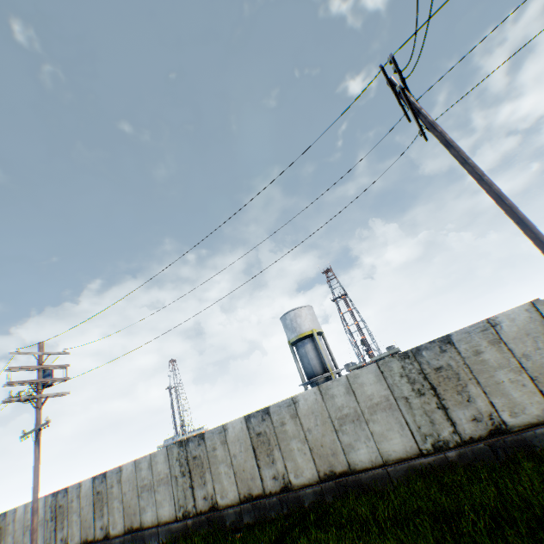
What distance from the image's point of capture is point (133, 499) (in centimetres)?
1372

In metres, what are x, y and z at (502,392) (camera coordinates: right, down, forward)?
(6.72, 3.52, 8.01)

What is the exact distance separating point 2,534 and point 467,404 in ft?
96.1

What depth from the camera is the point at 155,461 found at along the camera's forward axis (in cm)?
1364

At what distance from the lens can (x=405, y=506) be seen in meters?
7.23

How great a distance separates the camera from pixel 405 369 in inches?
368

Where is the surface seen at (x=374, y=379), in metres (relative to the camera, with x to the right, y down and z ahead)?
(3.62, 3.82, 9.75)

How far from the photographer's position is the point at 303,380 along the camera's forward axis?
29.1 meters

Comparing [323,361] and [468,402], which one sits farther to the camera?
[323,361]

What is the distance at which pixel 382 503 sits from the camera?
7715 millimetres

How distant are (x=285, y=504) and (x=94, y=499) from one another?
11.9 meters

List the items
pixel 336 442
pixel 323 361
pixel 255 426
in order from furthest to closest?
pixel 323 361 > pixel 255 426 > pixel 336 442

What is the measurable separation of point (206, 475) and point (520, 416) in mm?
11830

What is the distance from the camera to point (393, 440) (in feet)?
29.6

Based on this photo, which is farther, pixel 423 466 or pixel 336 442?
pixel 336 442

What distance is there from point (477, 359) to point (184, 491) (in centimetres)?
1313

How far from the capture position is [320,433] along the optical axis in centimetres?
1018

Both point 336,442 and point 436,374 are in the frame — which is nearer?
point 436,374

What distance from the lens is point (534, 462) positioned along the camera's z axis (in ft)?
22.6

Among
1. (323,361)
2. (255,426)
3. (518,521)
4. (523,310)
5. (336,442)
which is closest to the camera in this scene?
(518,521)

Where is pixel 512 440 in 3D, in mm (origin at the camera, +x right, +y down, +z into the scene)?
(6693, 4697, 7633)

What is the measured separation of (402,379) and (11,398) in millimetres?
15319

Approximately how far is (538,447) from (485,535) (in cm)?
430
